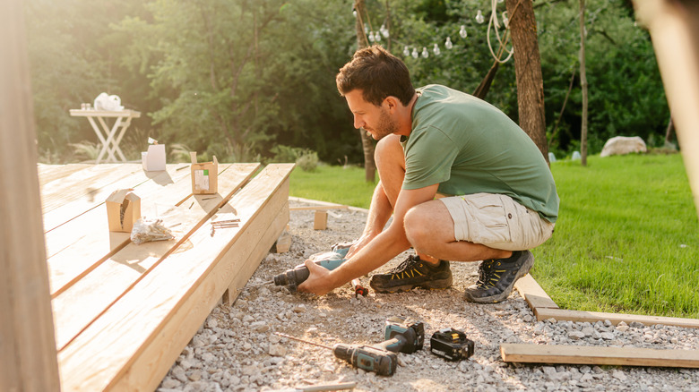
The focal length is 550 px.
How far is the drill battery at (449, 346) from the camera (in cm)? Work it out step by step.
Opposite edges: (430, 343), (474, 343)
Actual size ≈ 16.1 cm
Size in the image = 474 − 430 = 44 px
Distance = focal length × actual size / size in the image = 550 × 16.1 / 44 = 201.2 cm
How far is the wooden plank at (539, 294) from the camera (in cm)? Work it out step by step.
Opposite edges: (525, 275), (555, 309)
Actual size ≈ 21.1 cm
Size in the image = √((555 − 525)² + (309 − 275)²) = 45 px
Distance = focal length × actual size / size in the image = 550 × 21.1 / 45 = 257.9 cm
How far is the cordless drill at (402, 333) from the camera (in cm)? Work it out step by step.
Opposite edges: (384, 335), (424, 335)
Actual size ≈ 14.7 cm
Size in the image = 424 − 384 = 40 px
Distance = focal length × actual size / size in the image = 550 × 14.7 / 40 = 202.1 cm
